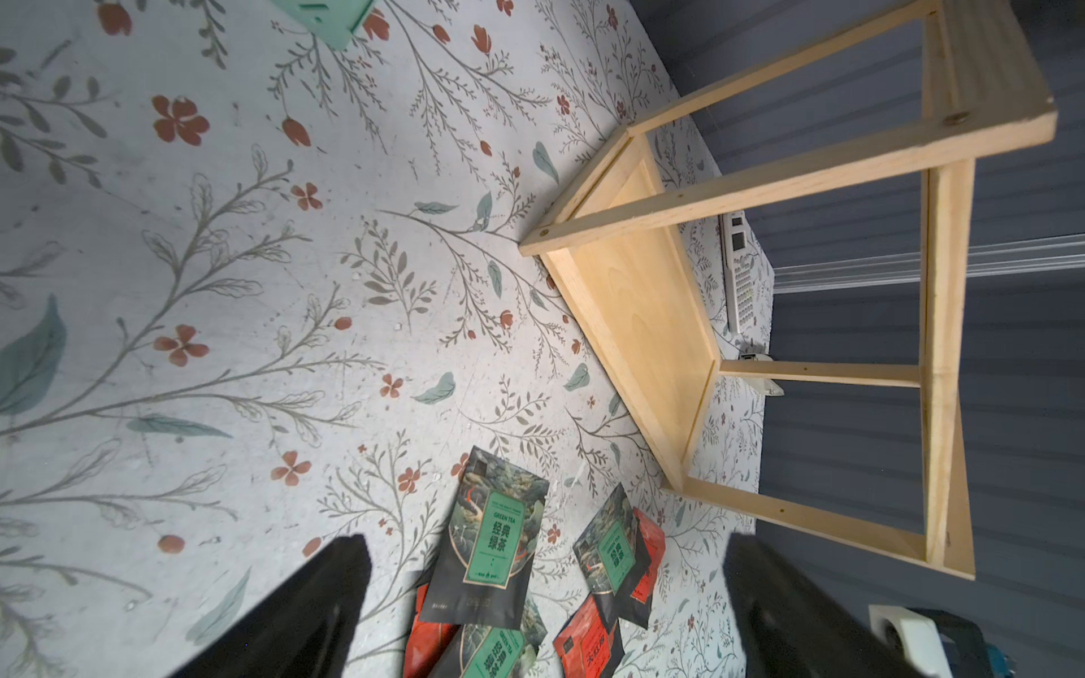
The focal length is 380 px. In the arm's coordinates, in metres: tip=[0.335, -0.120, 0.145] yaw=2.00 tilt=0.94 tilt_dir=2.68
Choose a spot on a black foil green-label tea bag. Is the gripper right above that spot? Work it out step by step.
Black foil green-label tea bag: pixel (476, 591)
Spot straight below the gripper: (342, 463)
Offset right in the image ≈ 0.080 m
Offset up in the image ≈ -0.089 m
Image right, in the arm's axes = (cos(yaw), sin(yaw)) = (cos(2.00), sin(2.00)) = (-0.416, 0.909)
Image up, in the arm's axes = (-sin(yaw), cos(yaw)) = (-0.909, -0.416)
Move = offset right · image right + offset up · image up = 0.080 · (-0.416, 0.909) + (-0.089) · (-0.909, -0.416) = (0.048, 0.110) m
New position = tip + move = (0.335, -0.120) + (0.048, 0.110) = (0.383, -0.010) m
Distance to move = √(0.048² + 0.110²) = 0.120 m
Lined up (within 0.02 m)? 0.120 ≥ 0.02, so no
